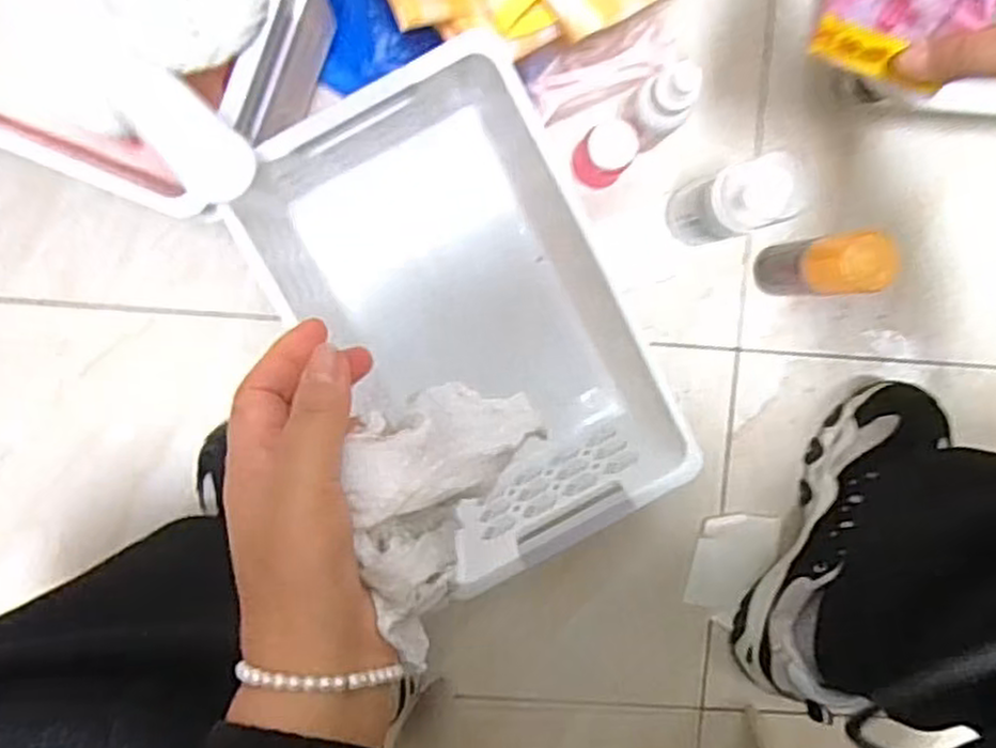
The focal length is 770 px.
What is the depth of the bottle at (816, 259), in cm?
54.3
